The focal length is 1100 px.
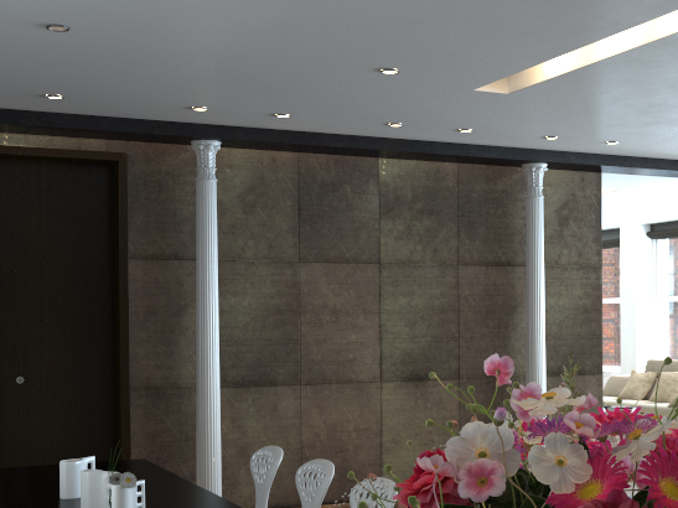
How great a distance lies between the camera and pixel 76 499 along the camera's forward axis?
496cm

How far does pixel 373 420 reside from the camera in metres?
9.23

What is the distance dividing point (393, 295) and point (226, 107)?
2.44 metres

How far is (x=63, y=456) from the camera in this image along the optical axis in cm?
852

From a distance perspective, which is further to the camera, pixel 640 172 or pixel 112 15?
pixel 640 172

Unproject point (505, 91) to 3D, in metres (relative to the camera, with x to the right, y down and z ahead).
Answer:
(1.09, -1.06, 7.19)

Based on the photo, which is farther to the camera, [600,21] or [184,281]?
[184,281]

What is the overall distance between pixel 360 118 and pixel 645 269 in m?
9.88

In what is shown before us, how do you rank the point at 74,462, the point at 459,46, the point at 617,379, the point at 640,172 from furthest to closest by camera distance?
the point at 617,379 > the point at 640,172 > the point at 459,46 > the point at 74,462

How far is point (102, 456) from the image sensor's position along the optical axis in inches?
339

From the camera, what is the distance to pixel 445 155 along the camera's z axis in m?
9.19

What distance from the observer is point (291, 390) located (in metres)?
8.98

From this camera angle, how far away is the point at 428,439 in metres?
9.41

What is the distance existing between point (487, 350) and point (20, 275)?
3936 millimetres

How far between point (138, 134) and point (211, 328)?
1529 mm

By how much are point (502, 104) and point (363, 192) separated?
2.05 meters

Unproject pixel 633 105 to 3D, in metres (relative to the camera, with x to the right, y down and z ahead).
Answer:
(2.04, -1.03, 7.55)

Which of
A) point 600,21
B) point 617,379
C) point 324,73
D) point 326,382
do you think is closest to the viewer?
point 600,21

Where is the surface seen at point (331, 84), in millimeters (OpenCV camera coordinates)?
(-40, -1053, 6991)

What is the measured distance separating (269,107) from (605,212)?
27.5 feet

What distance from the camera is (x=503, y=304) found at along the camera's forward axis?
9.77 m

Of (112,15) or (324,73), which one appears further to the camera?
(324,73)

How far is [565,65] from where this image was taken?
659 centimetres
